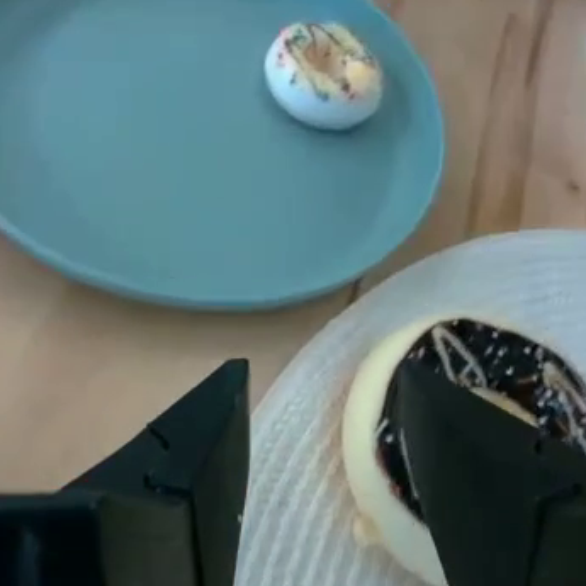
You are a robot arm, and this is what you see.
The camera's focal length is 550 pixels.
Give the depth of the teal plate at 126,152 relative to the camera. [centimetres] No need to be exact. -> About 21 centimetres.
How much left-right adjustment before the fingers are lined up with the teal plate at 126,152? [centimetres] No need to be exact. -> Left: 7 centimetres.
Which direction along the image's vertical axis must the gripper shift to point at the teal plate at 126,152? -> Up.
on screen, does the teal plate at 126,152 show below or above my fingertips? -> Above.
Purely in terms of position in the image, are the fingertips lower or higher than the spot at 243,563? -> Higher.
